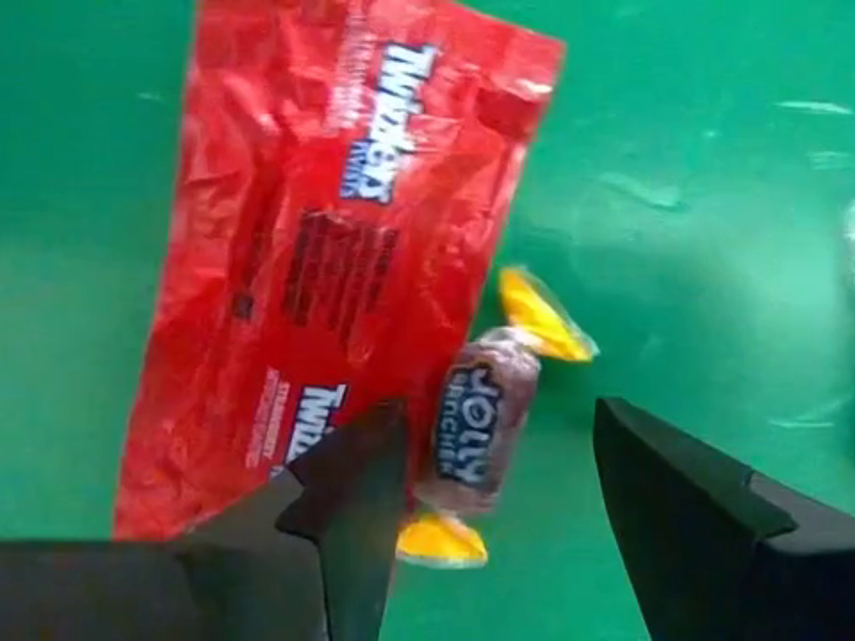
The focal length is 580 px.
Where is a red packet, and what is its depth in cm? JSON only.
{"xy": [328, 250], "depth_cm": 9.4}
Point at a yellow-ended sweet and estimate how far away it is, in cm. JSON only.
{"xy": [480, 413], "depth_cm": 9.9}
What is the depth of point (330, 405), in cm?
10.0
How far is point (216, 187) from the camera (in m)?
0.094
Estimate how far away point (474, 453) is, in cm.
10.0
